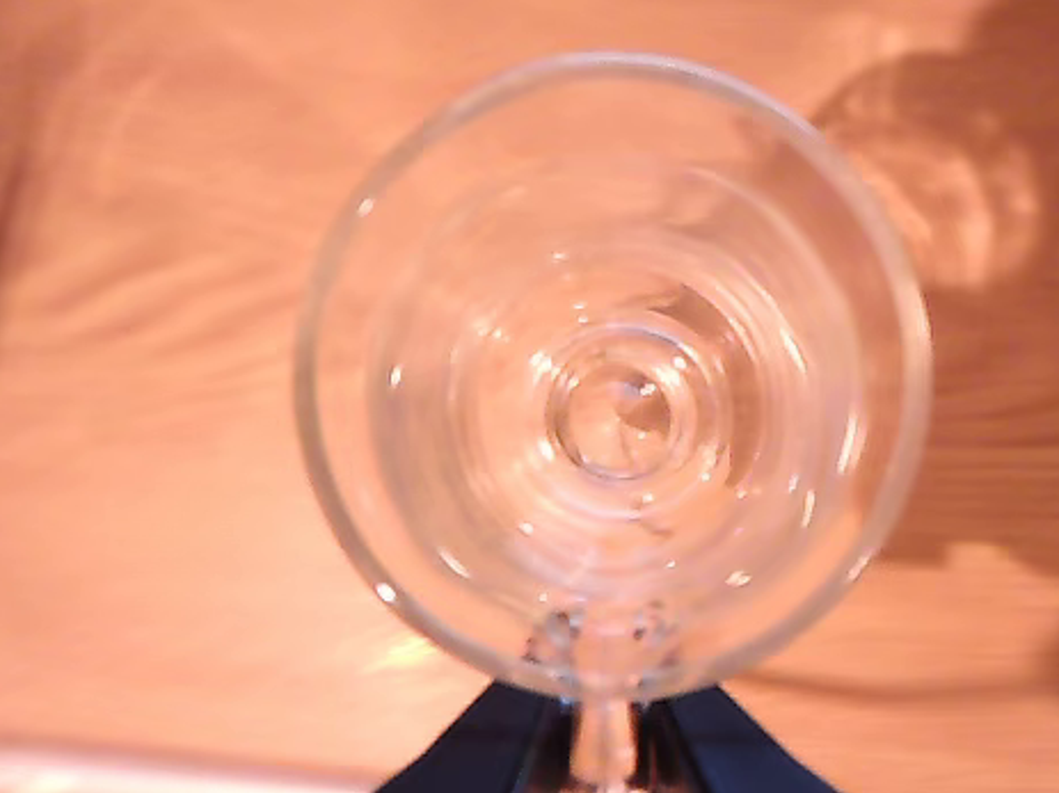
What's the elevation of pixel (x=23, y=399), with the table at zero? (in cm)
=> roughly 0.0 centimetres
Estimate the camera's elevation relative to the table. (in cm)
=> roughly 25.9 centimetres
